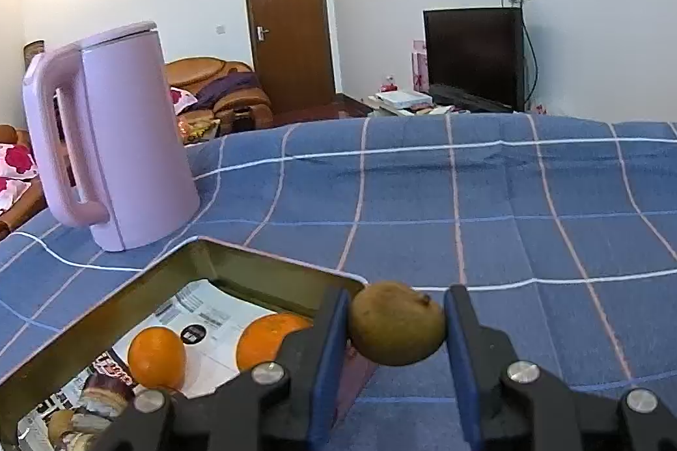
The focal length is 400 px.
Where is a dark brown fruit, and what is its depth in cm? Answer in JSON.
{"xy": [398, 326], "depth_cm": 10.2}
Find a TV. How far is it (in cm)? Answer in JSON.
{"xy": [477, 62], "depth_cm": 172.6}
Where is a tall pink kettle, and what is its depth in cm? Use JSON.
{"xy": [133, 194], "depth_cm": 32.3}
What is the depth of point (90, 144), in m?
0.28
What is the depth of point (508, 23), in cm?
146.3
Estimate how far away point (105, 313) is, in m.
0.19
